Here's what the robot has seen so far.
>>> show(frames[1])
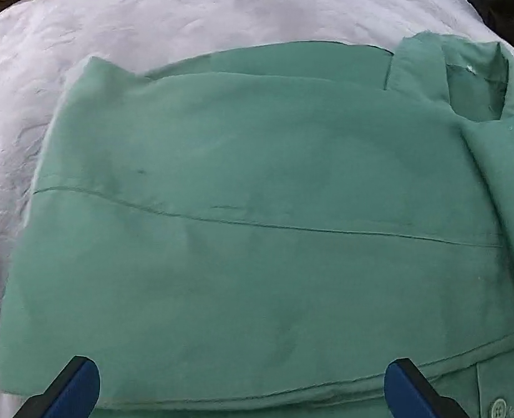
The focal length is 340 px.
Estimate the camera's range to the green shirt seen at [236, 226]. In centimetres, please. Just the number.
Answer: 15.6
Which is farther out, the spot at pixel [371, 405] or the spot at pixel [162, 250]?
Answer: spot at pixel [162, 250]
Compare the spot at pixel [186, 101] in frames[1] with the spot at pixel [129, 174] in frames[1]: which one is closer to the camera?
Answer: spot at pixel [129, 174] in frames[1]
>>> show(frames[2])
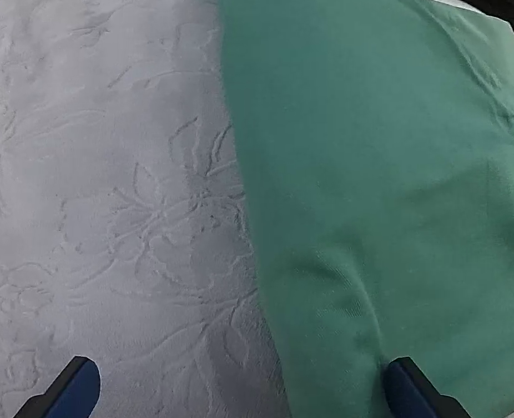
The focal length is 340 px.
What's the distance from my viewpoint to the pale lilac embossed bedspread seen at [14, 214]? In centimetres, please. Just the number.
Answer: 14.4
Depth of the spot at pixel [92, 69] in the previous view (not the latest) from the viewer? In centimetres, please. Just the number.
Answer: 20.6
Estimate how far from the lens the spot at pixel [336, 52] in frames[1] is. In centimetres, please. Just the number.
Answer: 23.1
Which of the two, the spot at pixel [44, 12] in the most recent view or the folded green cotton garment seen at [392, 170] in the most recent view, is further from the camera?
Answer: spot at pixel [44, 12] in the most recent view
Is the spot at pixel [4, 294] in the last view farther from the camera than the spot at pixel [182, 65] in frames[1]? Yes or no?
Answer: no
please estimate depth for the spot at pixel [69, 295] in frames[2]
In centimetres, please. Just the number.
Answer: 13.3
